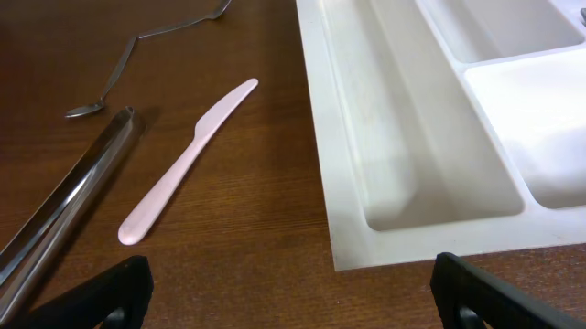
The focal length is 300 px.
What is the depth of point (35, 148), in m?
0.284
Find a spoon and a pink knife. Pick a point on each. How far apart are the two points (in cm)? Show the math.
Spoon: pixel (88, 109), depth ≈ 29.6 cm
Pink knife: pixel (141, 218), depth ≈ 21.8 cm
Offset in the image plane ≈ 13.5 cm
Depth offset = 29.6 − 21.8 = 7.8 cm
Straight-line distance = √(offset in the image plane² + depth offset²) = √(13.5² + 7.8²) = 15.6 cm
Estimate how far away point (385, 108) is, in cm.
23.9
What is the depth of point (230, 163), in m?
0.237
